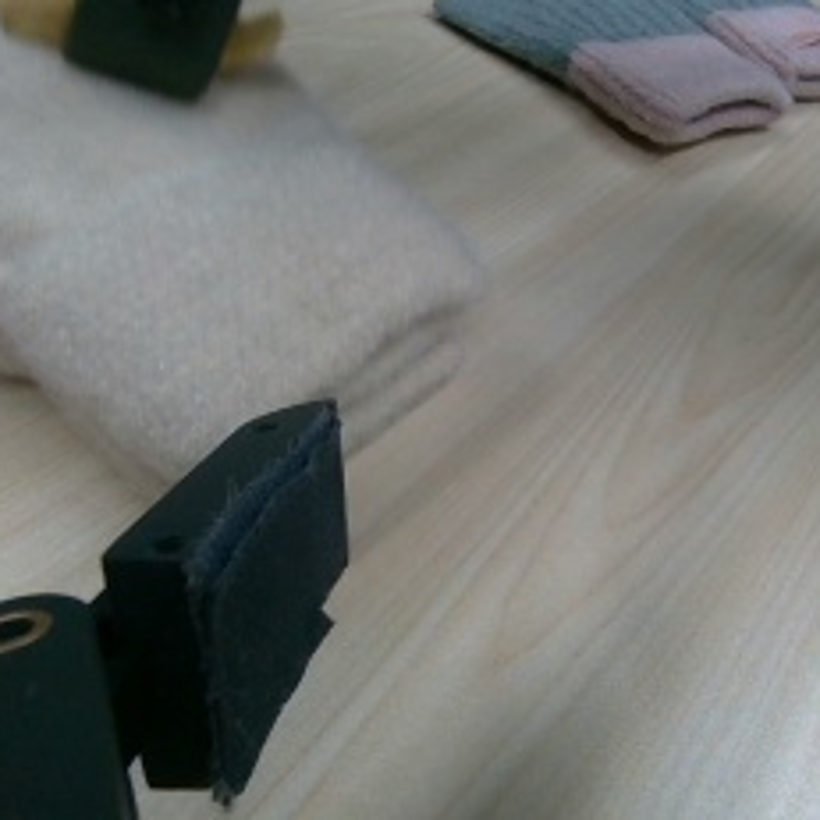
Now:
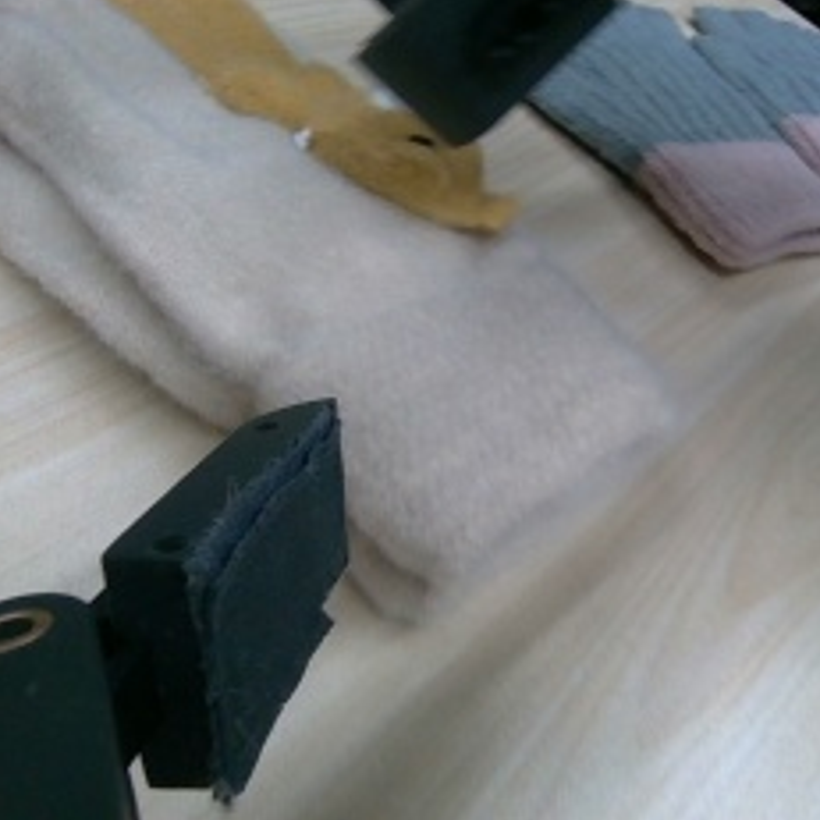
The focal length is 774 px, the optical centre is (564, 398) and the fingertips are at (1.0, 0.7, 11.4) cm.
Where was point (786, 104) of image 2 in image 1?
[710, 4]
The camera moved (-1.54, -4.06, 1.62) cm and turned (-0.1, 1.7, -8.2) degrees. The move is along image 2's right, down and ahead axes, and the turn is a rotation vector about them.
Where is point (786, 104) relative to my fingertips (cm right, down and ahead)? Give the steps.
Same point in image 1: (710, 4)
Lens distortion: small
With the camera's turn undone = (710, 4) rotated by (0.1, -1.7, 8.2) degrees = (741, 28)
Parallax in y = 28 - 104 = -76 px
Pixels from centre = 28 - 398 = -370 px
Depth = (focal length · move down - pixels from centre · move ahead) / parallax = (774 · (-4.06) - (-370) · 1.62) / (-76) = (-3142.44 - (-599.4)) / (-76) = -2543.04 / (-76) = 33.5 cm
Right of the camera = (x - centre x) · depth / focal length = (786 - 564) · 33.5 / 774 = 9.6 cm
Down from the camera = (y - centre y) · depth / focal length = (104 - 398) · 33.5 / 774 = -12.7 cm
Offset = (right, down, depth) - fingertips = (9.6, -12.7, 33.5) - (1.0, 0.7, 11.4) = (8.6, -13.4, 22.1) cm
Between the fingers? no
